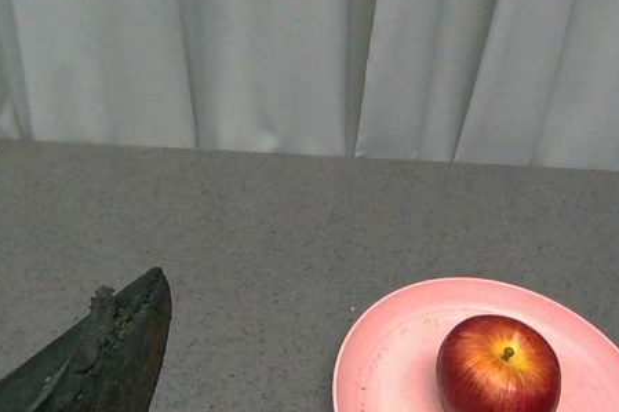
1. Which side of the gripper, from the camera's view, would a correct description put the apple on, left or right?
right
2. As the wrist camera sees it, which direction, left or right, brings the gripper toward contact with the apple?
right
